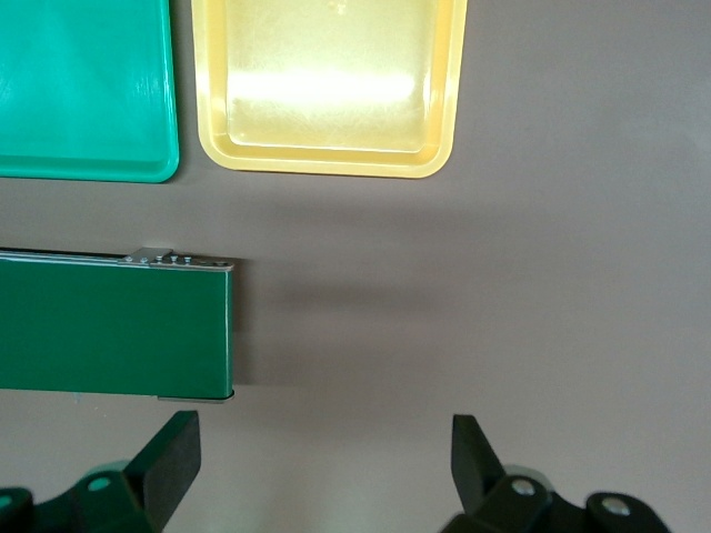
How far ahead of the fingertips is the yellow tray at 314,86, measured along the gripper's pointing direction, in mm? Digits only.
322
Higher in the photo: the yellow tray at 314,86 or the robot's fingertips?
the yellow tray at 314,86
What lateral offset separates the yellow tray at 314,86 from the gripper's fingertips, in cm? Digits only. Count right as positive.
-3.2
